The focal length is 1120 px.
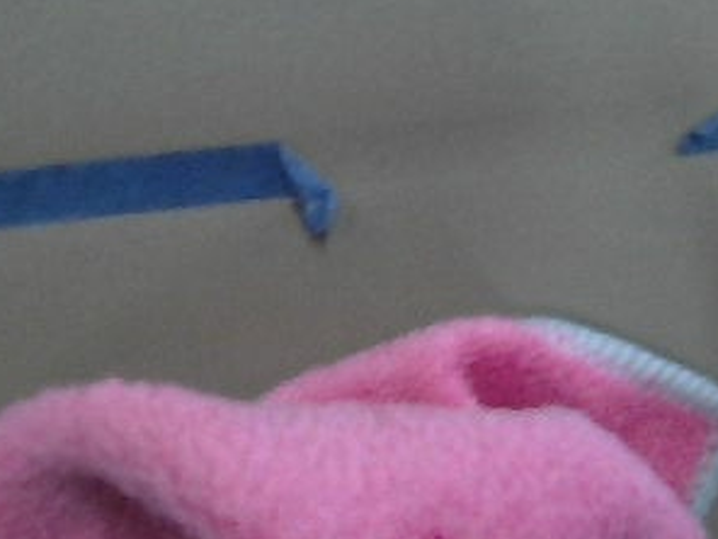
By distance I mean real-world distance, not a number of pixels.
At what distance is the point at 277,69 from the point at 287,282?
0.04 metres

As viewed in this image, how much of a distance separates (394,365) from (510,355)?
0.062 ft

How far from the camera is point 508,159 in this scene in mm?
194

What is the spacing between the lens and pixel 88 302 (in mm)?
188

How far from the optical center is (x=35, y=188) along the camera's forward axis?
0.18 m

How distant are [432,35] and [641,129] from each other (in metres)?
0.04

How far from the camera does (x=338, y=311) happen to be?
0.19 meters

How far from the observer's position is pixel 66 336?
0.618 ft

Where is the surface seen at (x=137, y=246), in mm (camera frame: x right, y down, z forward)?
(-37, -4, 188)

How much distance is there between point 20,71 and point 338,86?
2.09 inches

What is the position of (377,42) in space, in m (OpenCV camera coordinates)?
(0.003, -0.038, 0.188)

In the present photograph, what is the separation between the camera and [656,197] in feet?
0.65

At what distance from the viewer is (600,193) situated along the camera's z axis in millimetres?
197

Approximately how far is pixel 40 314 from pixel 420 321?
0.213 ft

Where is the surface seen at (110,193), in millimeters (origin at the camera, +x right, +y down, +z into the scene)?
(-42, -13, 186)

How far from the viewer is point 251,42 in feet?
0.61

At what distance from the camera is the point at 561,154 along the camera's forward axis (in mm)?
195

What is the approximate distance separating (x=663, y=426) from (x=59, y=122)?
11.4 cm
